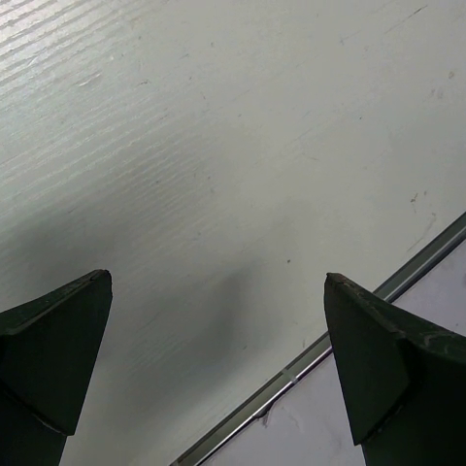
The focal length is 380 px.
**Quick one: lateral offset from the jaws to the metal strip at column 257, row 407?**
2.4 cm right

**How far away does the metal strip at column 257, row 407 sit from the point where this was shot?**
25.4 cm

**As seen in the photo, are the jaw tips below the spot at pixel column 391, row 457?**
no

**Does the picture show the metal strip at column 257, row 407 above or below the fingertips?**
below

